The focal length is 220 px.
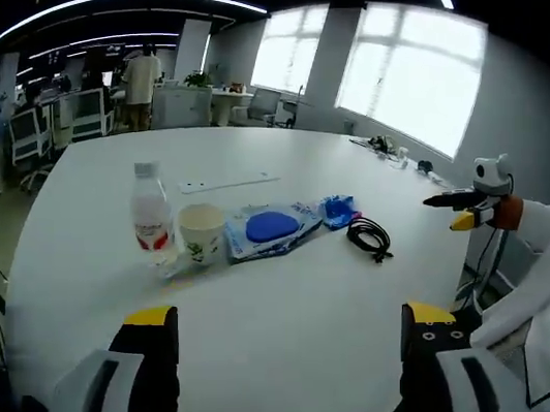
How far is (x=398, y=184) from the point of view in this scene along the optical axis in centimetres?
90.3

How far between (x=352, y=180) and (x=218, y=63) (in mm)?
6052

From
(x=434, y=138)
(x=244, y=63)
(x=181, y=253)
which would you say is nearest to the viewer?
(x=181, y=253)

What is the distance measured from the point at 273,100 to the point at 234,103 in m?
0.785

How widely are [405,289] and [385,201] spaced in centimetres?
39.7

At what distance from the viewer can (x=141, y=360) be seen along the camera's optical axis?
55 mm

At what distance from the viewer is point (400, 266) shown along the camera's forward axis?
0.405 m

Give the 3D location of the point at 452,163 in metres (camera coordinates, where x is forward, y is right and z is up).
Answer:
(1.665, 1.809, 0.460)

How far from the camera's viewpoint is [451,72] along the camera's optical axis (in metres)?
1.406

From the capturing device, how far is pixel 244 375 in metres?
0.192

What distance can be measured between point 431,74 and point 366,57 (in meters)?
0.914

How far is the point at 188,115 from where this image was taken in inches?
57.34

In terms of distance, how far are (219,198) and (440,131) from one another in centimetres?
237.2

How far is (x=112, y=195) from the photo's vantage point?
1.356ft

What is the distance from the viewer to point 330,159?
94.3 centimetres

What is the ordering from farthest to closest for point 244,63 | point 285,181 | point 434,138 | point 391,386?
1. point 244,63
2. point 434,138
3. point 285,181
4. point 391,386

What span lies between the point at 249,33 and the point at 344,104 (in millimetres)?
3322

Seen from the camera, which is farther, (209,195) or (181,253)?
(209,195)

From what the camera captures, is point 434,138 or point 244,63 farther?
point 244,63

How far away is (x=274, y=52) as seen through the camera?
3.463 metres

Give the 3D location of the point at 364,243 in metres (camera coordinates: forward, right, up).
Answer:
(0.428, 0.188, -0.078)

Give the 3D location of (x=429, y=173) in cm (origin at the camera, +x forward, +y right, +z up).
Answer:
(136.6, 118.6, 26.0)

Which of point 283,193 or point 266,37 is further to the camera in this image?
point 266,37
